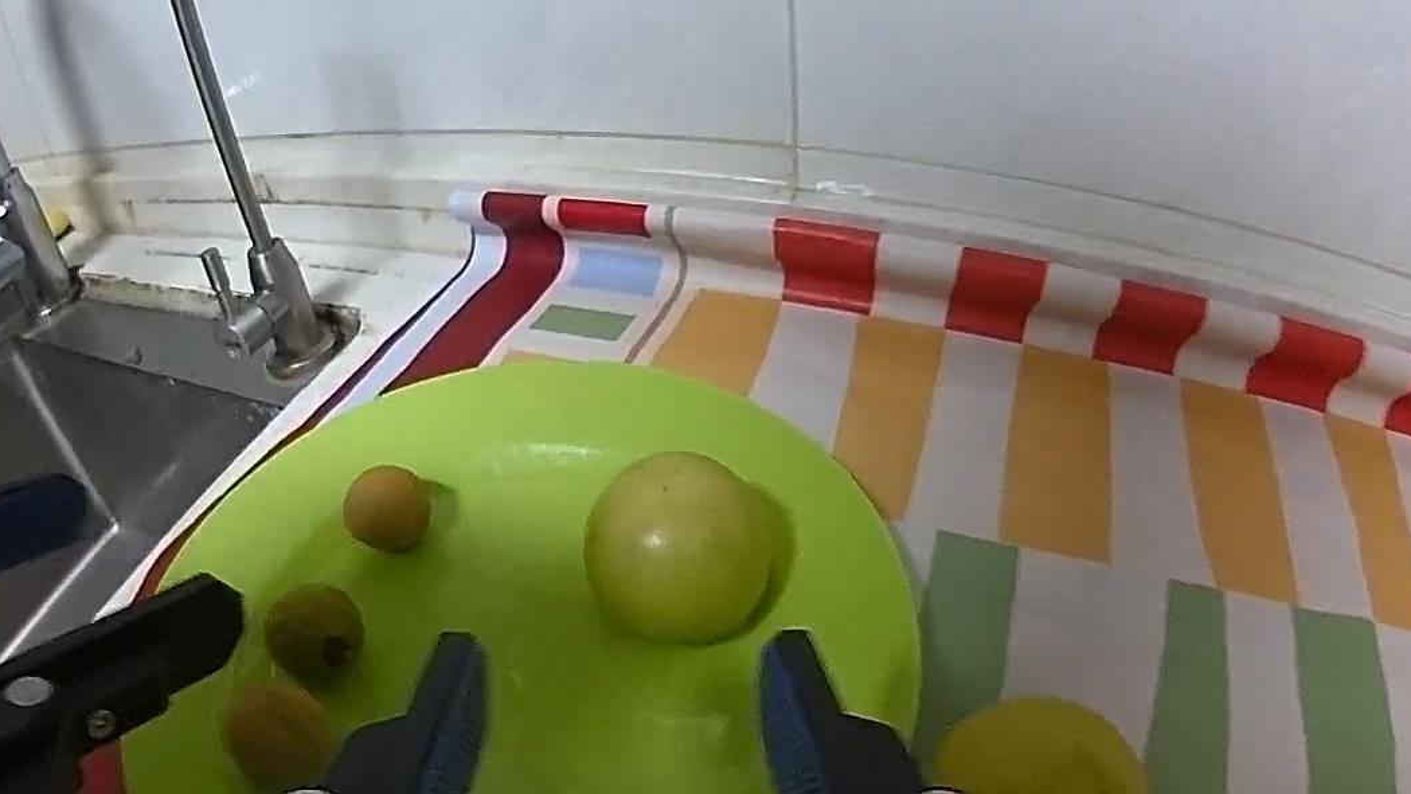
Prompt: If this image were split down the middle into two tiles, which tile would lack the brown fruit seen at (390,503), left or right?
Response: right

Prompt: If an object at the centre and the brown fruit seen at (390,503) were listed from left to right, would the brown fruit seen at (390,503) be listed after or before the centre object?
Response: before

